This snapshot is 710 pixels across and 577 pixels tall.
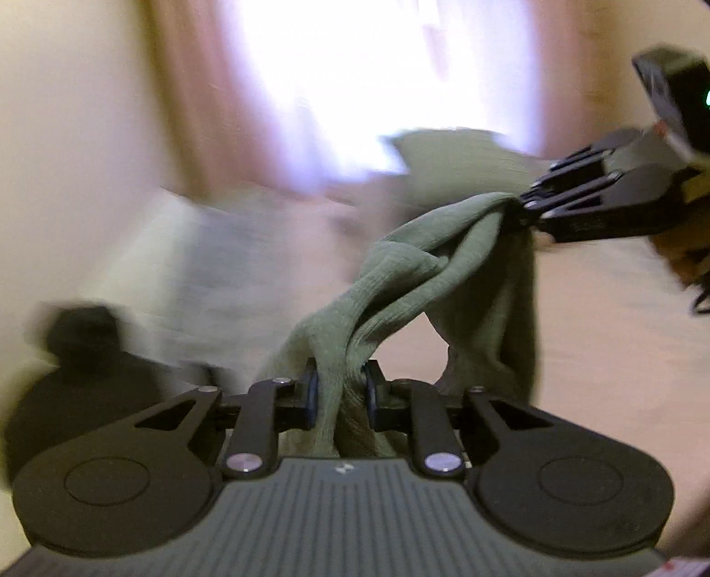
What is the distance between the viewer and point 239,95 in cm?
144.3

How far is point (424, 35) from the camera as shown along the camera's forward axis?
134.9 centimetres

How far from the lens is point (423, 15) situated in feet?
4.185

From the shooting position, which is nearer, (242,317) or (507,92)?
(242,317)

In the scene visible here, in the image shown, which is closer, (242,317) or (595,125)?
(242,317)

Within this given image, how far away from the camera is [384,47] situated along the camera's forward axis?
138.1 cm

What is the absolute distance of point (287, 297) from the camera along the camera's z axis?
879 millimetres

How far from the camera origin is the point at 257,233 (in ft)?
3.961

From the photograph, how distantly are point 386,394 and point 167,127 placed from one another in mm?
1827

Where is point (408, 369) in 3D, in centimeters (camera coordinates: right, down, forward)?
(10.5, 15.9, 65.1)

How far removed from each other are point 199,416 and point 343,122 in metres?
1.768

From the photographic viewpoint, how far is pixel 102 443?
0.056 metres

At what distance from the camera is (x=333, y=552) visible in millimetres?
39

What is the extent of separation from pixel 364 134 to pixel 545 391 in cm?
152.1

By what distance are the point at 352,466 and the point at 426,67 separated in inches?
73.37

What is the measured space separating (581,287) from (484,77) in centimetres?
137.9

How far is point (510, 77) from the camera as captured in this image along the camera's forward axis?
1.489 meters

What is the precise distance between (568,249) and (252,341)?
35.95 inches

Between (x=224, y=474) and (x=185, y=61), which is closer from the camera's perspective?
(x=224, y=474)

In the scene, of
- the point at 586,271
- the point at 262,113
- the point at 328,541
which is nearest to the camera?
the point at 328,541

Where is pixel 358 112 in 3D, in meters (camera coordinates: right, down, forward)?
(0.019, -0.904, 1.576)

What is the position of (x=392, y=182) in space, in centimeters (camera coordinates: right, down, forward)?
(10.4, -29.3, 90.3)

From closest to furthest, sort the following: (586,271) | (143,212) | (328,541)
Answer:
(328,541) → (586,271) → (143,212)
